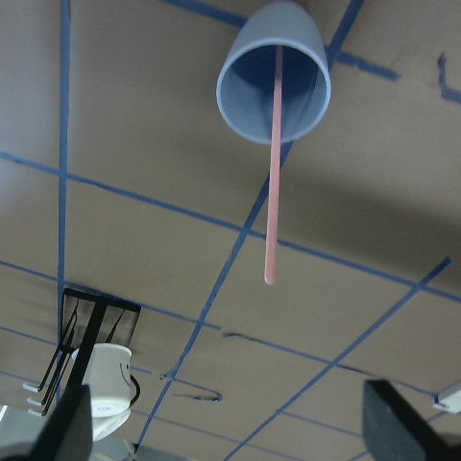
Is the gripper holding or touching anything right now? Nothing that can be seen
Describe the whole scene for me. A pale surface crossed by dark blue lines fills most of the view, with a light blue cup lying on its side near the top and a long thin stick coming out of it. At the lower left there is a black rack with utensils and a white cup-like object beside it. Dark gripper fingers show at the two bottom corners.
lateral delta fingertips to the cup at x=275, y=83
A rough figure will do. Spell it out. Right by five centimetres.
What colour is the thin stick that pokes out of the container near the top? Pink
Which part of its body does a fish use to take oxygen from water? A fish uses its gills to take oxygen from water.
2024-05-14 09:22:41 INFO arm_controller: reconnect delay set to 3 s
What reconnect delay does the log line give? The reconnect delay is 3 s.
